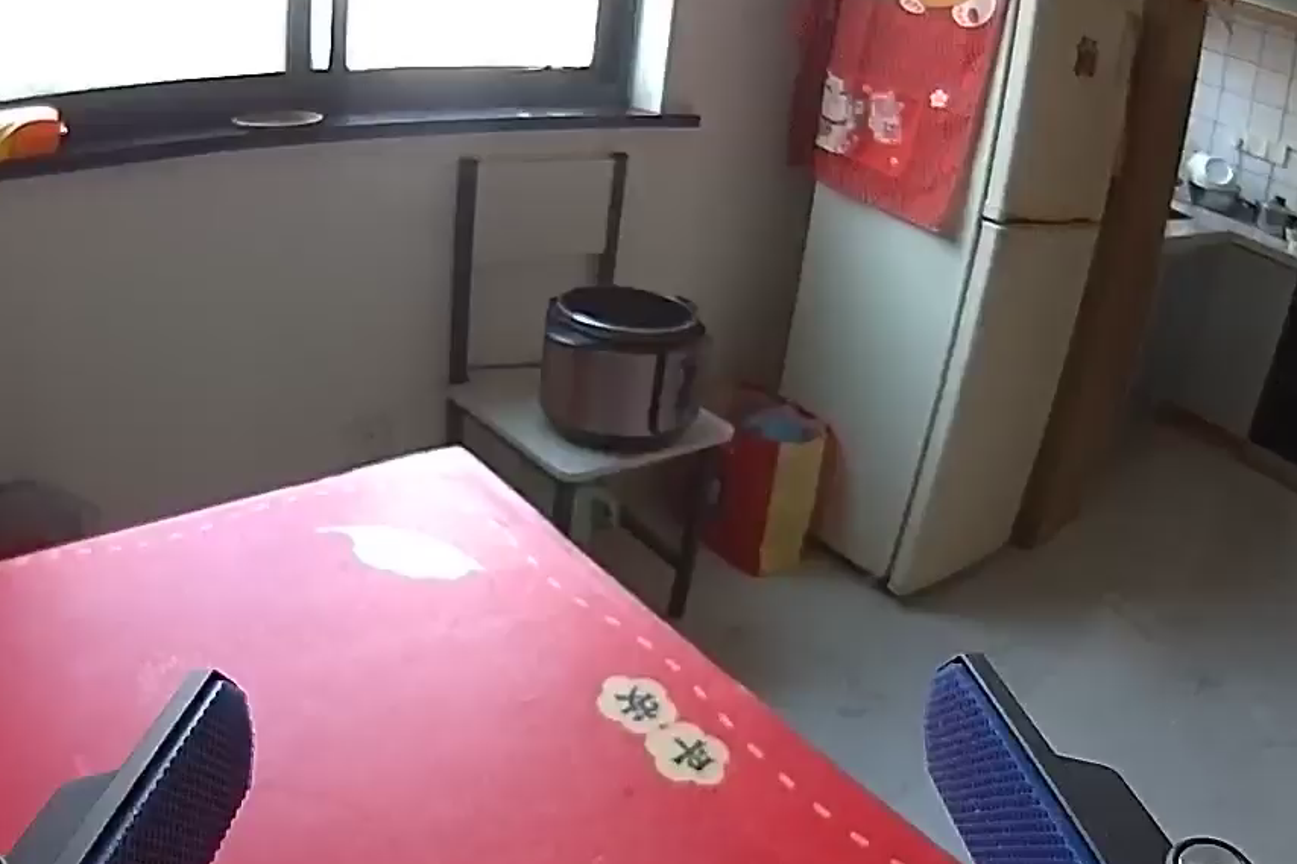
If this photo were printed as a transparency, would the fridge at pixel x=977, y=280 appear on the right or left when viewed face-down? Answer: left
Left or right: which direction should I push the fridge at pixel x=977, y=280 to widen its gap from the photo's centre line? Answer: right
